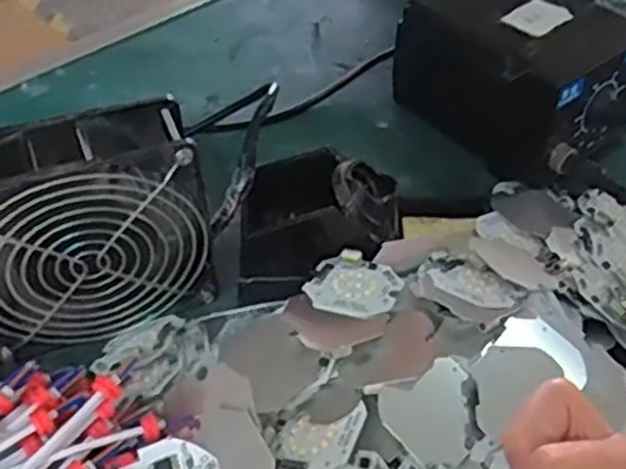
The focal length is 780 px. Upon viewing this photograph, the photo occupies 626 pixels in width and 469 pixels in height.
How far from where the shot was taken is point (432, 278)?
0.390 metres

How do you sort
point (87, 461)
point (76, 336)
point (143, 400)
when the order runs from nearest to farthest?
point (87, 461) → point (143, 400) → point (76, 336)

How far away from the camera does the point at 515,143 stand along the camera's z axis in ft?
1.634

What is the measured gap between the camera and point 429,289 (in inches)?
15.06

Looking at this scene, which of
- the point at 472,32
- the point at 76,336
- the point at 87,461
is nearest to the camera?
the point at 87,461

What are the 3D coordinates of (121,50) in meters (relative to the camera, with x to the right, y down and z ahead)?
(-0.143, -0.139, 0.612)

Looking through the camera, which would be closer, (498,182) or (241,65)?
(498,182)

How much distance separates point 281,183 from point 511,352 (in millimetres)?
171

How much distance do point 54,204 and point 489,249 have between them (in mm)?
219

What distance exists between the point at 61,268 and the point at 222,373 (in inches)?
3.66

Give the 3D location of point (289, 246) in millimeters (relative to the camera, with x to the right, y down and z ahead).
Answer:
(-13, 7, 447)

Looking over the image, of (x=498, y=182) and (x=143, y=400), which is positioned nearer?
(x=143, y=400)

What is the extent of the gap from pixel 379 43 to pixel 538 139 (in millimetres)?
193

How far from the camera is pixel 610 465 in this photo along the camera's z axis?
0.663ft

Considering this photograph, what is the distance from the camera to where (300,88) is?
23.27 inches

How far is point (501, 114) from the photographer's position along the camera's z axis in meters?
0.497

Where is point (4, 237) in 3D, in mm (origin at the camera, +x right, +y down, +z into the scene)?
(-136, 1, 364)

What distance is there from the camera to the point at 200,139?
0.538 meters

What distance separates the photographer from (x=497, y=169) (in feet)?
1.710

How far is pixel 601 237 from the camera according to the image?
0.461m

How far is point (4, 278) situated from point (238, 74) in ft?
0.899

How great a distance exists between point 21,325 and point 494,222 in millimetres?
264

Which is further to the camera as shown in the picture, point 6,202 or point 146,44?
point 146,44
